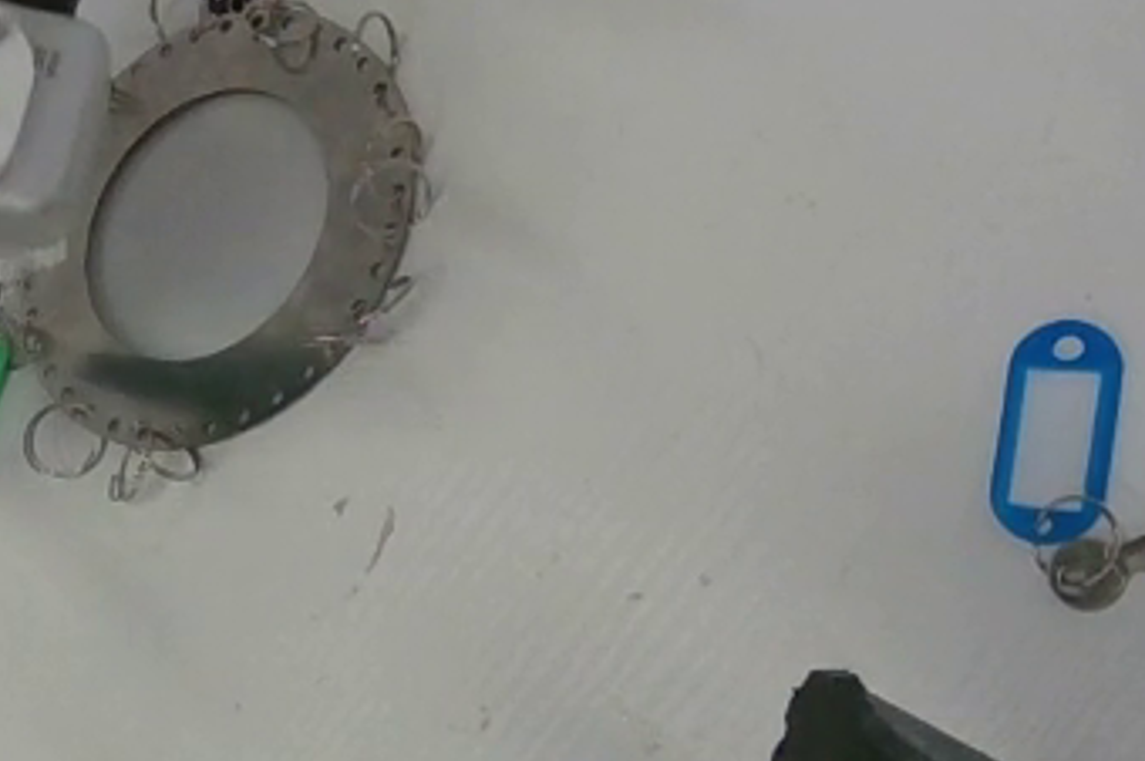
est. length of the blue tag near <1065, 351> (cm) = 4.9
